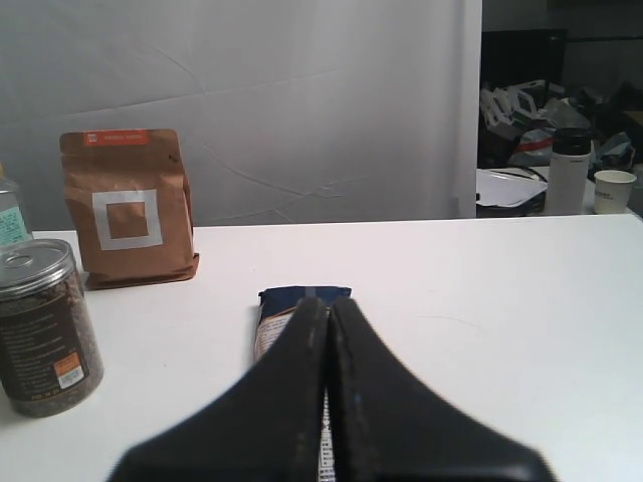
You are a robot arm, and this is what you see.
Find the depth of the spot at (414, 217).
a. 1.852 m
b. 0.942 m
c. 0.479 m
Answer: b
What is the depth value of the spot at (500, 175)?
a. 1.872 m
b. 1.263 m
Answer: b
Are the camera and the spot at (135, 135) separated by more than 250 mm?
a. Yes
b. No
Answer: a
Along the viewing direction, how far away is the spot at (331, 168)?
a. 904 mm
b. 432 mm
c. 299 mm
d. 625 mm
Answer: a
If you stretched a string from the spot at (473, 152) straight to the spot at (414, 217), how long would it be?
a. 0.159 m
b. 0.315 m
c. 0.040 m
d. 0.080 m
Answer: a
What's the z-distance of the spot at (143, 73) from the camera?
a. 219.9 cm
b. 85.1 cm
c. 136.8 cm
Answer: b
